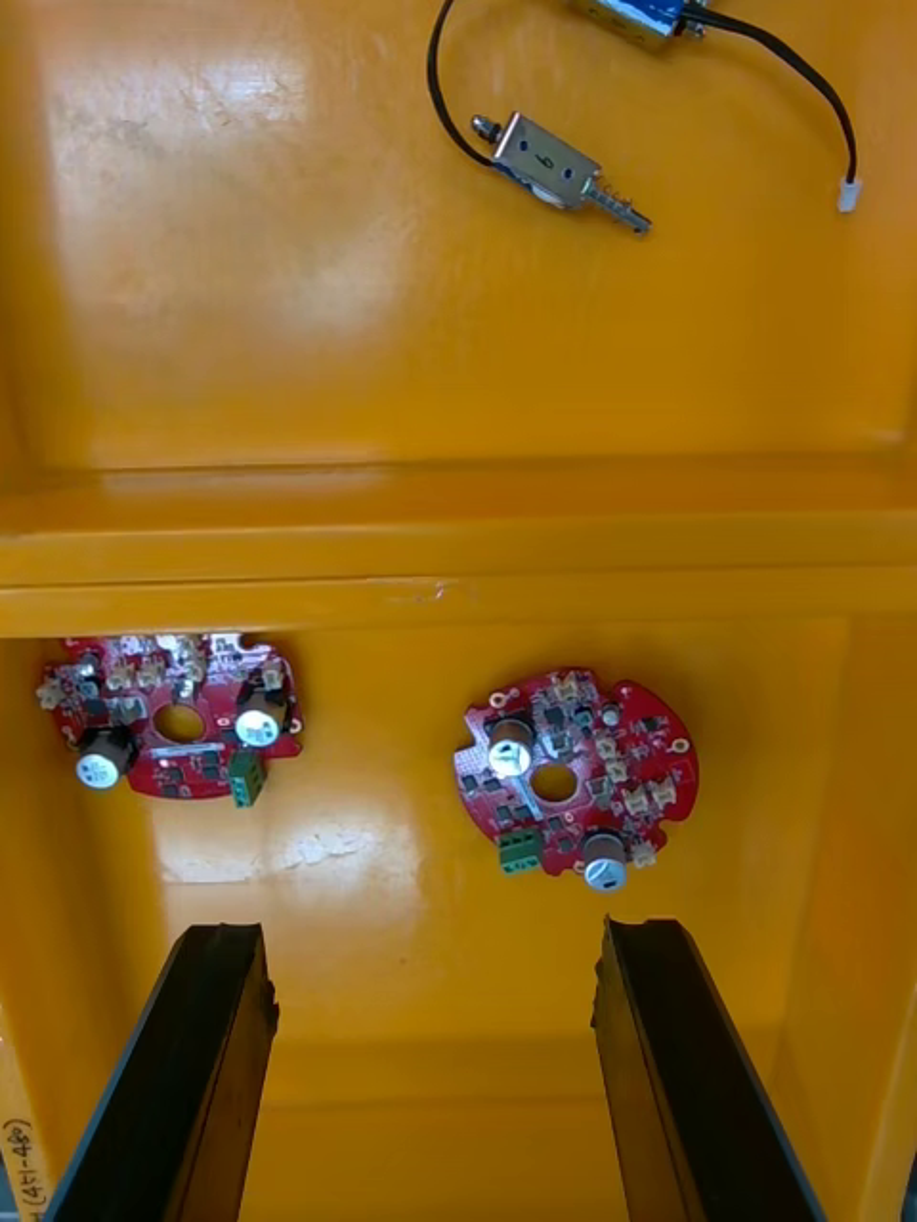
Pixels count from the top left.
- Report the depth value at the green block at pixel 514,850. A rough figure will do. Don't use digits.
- twelve inches
